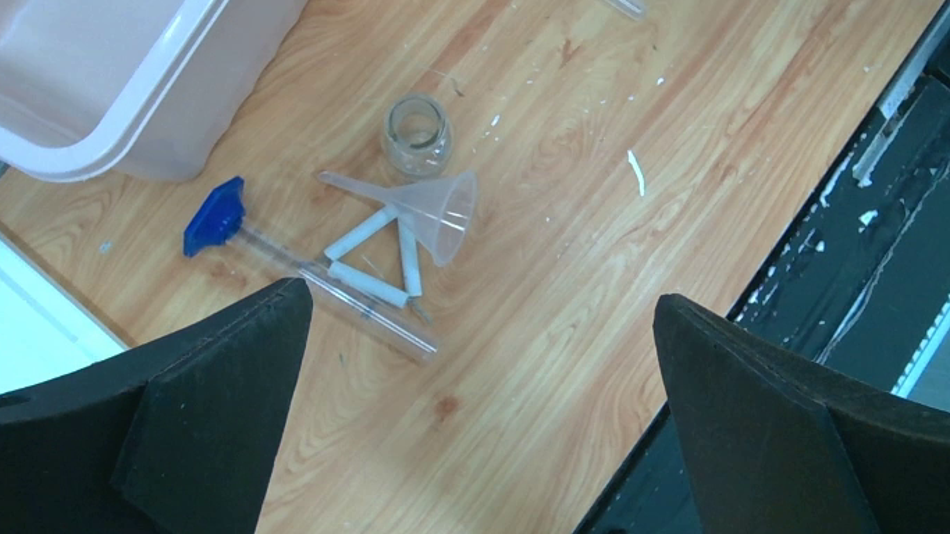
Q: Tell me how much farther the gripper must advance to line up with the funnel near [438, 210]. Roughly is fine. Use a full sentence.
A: Only counting the approach direction, the funnel near [438, 210] is forward of the fingertip plane by 160 millimeters.
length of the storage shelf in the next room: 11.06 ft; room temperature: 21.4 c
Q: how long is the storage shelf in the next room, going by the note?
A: the storage shelf in the next room is 11.06 ft long.
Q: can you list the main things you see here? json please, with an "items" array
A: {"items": ["plastic tub", "glass jar", "funnel", "clear cylinder with a base", "three short white sticks", "gripper jaws", "wood-grain surface"]}
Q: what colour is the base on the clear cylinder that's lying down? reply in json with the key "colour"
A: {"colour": "blue"}
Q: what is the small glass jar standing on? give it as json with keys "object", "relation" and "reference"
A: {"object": "glass jar", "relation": "on", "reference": "wood-grain surface"}
